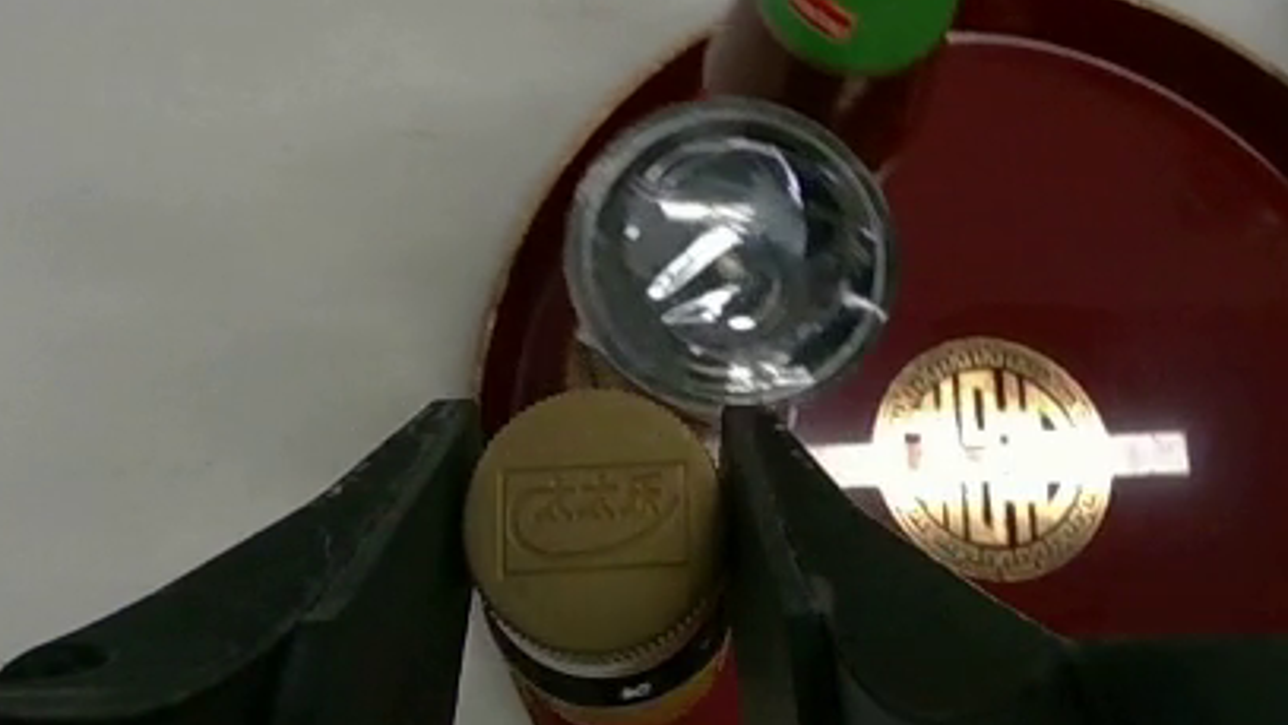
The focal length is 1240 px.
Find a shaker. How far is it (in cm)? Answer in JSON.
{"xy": [729, 254], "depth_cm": 22.9}
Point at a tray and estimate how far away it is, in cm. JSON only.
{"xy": [1232, 248], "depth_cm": 38.4}
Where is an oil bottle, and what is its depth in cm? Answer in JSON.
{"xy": [593, 539], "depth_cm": 12.6}
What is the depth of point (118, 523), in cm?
33.8
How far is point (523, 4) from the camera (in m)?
0.397
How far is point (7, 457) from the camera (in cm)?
34.1
